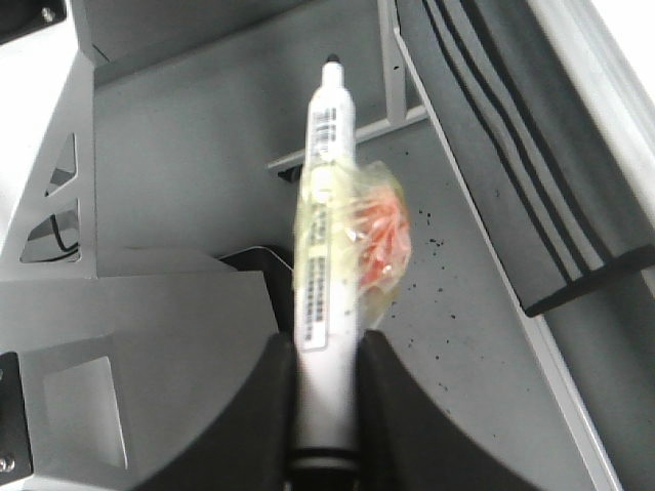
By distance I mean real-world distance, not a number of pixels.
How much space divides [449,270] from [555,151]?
73.6 centimetres

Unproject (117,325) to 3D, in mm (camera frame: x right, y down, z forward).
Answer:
(-218, 83, 528)

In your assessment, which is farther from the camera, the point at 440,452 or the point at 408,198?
the point at 408,198

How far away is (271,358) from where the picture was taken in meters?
0.10

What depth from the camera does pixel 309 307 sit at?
4.29 inches

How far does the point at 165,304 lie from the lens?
61.9 centimetres

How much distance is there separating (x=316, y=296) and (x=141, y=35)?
49.43 inches

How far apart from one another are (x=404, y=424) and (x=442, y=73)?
492mm

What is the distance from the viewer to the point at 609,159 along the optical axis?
0.20m

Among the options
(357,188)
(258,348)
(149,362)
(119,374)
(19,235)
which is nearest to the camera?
(357,188)

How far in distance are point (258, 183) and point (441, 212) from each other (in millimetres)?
426

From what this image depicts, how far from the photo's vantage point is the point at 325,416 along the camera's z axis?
96mm

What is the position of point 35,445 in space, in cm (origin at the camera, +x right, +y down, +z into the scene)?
(-16.8, 11.5, 29.5)

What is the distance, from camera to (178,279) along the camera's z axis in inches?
26.37

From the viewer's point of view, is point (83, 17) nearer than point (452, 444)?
No

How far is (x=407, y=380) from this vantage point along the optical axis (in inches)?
3.64

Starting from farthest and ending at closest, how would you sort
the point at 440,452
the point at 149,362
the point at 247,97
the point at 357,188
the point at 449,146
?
the point at 247,97 → the point at 449,146 → the point at 149,362 → the point at 357,188 → the point at 440,452

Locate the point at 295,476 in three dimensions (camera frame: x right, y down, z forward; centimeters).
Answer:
(-0.6, 4.2, 9.3)

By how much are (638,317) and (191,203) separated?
0.97m

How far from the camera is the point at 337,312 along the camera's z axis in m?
0.11

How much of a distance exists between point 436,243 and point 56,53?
0.83 m

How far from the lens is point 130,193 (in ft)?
4.05

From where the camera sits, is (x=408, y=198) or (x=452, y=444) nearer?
(x=452, y=444)
